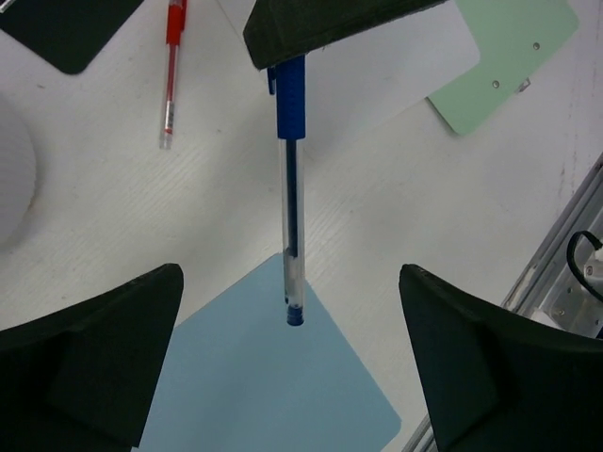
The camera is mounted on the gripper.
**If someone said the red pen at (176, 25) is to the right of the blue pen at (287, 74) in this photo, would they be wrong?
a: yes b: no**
a: yes

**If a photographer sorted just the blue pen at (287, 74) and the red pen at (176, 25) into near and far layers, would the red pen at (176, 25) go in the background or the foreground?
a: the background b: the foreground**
a: the background

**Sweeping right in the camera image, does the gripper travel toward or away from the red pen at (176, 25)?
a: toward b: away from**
b: away from

